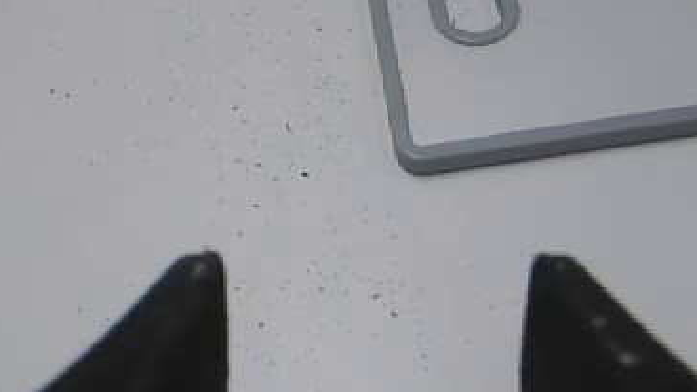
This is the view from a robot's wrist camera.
**I need to center on the cutting board at column 505, row 115. Shift left or right?**
right

**Could you estimate how far the cutting board at column 505, row 115 is from the camera (inches)?**
16 inches

